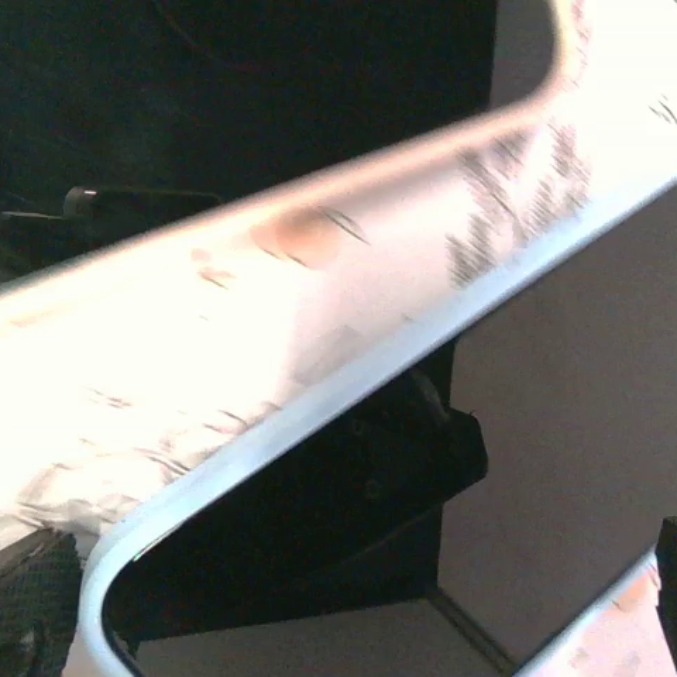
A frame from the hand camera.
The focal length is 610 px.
For a straight-on approach to the phone seen at (611, 377), what lateral and vertical repositioning does the gripper need first, in centimetres? Positive means right and down.
Answer: 5.4, -0.5
Suppose you drive the end effector forward by 8.4 centimetres. Would you still come up short of the phone seen at (611, 377)?
Answer: no
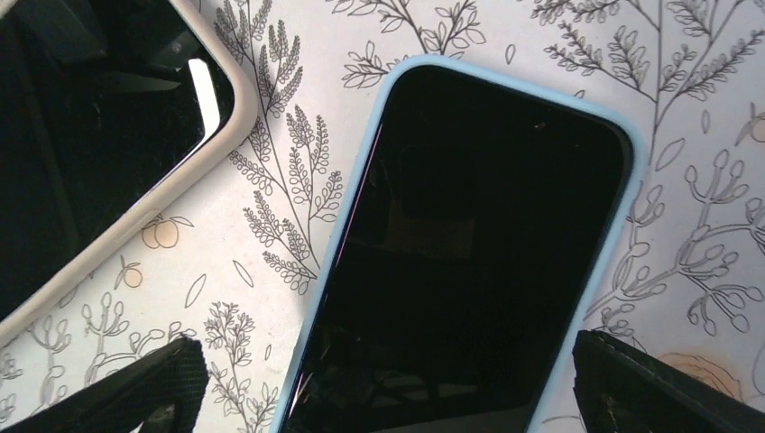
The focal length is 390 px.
For a straight-on approach to the light blue phone case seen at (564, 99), what lateral and vertical repositioning does the gripper need first, in centimetres? Count right and down as positive.
Answer: 5.0, -5.5
Suppose you drive the end effector forward by 9 centimetres. Would you still come up short of the light blue phone case?
Answer: no
